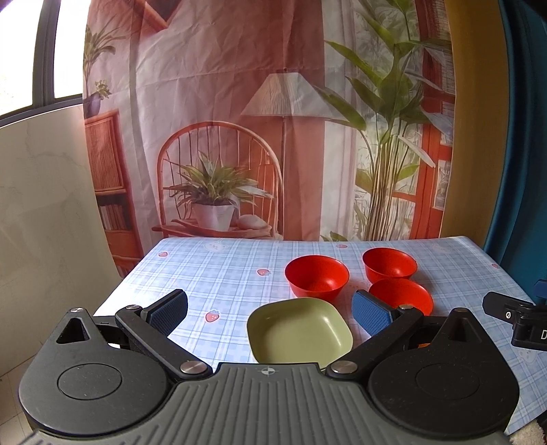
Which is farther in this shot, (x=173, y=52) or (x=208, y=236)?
(x=208, y=236)

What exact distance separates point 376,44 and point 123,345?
76.9 cm

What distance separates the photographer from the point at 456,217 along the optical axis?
2.165 feet

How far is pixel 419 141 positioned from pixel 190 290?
69.7 centimetres

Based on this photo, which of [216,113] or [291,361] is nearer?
[291,361]

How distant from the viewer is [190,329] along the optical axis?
1.304 feet

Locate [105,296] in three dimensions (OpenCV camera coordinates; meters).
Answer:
(-0.848, 0.345, 1.095)

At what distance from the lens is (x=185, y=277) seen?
1.758 ft

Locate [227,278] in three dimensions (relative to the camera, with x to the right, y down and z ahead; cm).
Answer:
(-8.6, 10.4, 53.2)

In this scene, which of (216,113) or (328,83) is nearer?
(328,83)

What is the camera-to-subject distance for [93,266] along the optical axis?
1.020 m

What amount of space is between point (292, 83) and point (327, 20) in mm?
219

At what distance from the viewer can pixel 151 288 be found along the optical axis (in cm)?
49.6

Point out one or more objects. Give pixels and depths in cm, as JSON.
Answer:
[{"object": "green plate", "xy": [299, 329], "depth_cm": 38.8}]

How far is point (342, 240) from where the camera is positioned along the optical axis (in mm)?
772

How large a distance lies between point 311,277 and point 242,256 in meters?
0.188

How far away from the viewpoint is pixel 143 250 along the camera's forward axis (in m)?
0.925

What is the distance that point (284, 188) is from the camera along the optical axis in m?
0.731
